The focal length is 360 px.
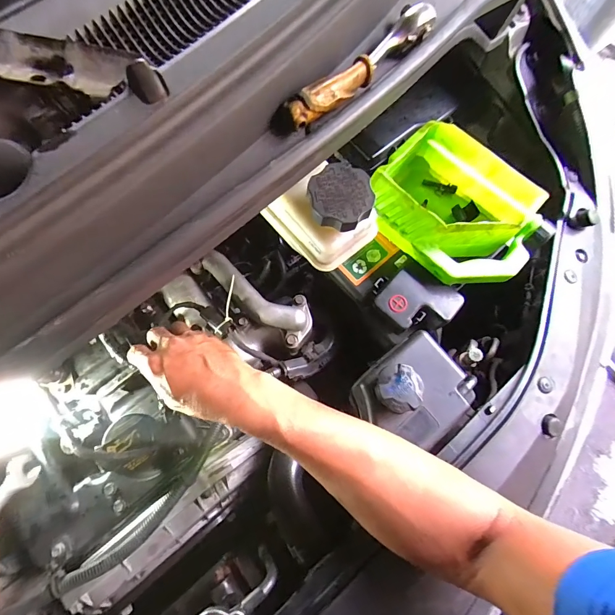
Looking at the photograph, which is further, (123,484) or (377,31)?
(123,484)

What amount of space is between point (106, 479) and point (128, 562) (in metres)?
0.089

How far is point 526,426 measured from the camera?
1.332 feet

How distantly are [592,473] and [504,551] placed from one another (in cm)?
147.9

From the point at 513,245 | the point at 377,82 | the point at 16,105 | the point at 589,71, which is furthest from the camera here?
the point at 589,71

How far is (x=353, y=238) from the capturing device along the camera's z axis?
350 mm

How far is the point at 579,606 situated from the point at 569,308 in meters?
0.333

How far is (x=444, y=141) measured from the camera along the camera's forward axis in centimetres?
49.2

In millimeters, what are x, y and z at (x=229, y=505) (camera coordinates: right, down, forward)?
(-97, 246, 447)

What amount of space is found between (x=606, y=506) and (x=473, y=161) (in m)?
1.524

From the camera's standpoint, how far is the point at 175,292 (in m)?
0.542

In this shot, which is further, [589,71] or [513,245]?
[589,71]

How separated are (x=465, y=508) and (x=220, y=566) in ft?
0.992

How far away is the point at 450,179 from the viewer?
0.540 meters

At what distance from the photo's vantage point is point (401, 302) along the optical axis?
1.500 ft

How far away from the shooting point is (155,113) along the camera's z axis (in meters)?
0.233

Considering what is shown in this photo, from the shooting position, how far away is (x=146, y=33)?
0.906 ft

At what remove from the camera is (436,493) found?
11.87 inches

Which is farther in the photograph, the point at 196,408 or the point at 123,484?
the point at 123,484

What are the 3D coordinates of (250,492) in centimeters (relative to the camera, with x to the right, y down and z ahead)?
(-7.3, 23.6, 45.6)

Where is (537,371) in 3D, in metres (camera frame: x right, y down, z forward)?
(0.265, 0.074, 0.415)

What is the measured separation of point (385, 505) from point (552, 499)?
273 millimetres

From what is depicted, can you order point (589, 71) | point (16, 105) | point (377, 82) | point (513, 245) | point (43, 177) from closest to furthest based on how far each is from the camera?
1. point (43, 177)
2. point (16, 105)
3. point (377, 82)
4. point (513, 245)
5. point (589, 71)
